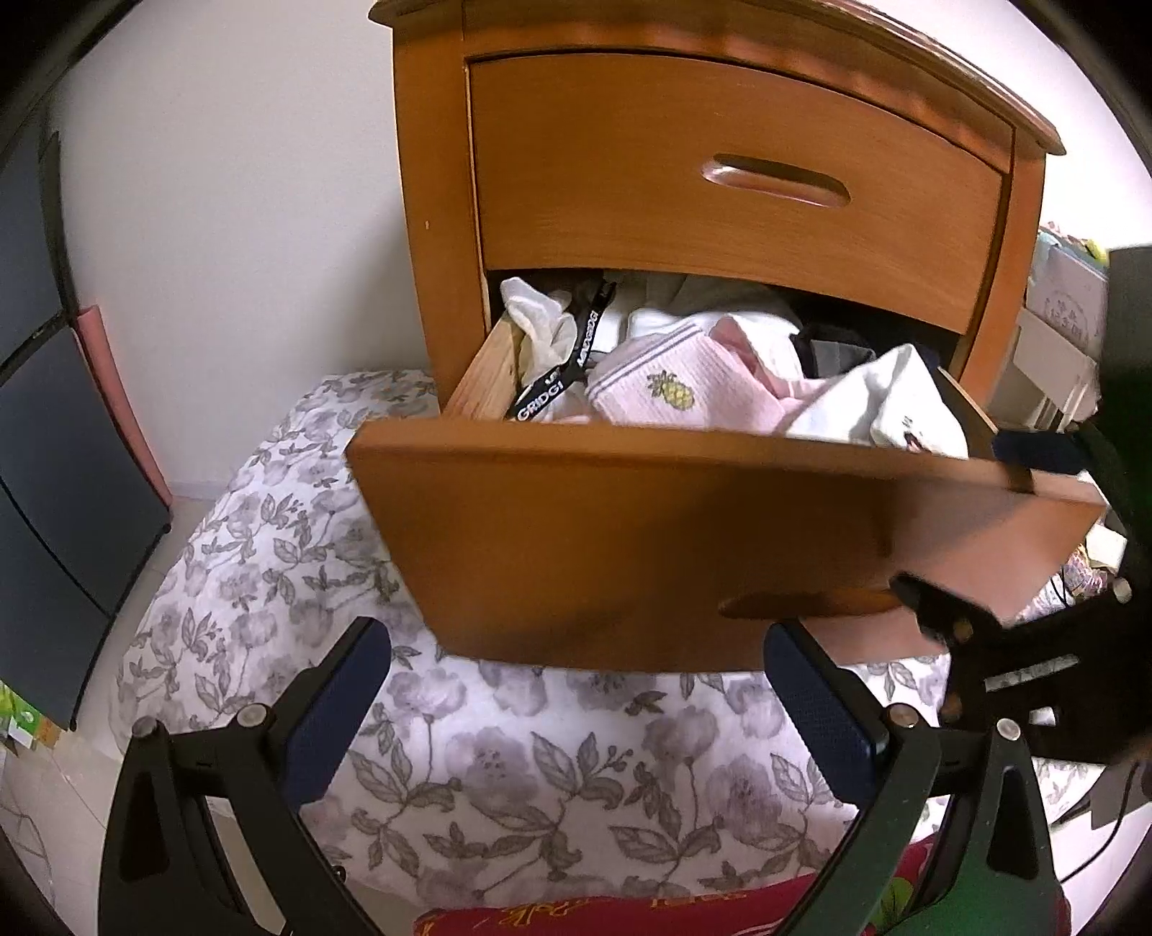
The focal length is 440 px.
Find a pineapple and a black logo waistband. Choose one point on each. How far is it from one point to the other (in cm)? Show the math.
Pineapple: pixel (677, 392), depth: about 21.2 cm
Black logo waistband: pixel (554, 374), depth: about 27.7 cm
Difference in the image plane: about 7.0 cm
Depth difference = 27.7 - 21.2 = 6.5 cm
Straight-line distance = sqrt(difference in the image plane^2 + depth difference^2) = sqrt(7.0^2 + 6.5^2) = 9.6 cm
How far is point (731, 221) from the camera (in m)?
0.227
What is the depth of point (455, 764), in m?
0.290
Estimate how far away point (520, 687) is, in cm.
33.9
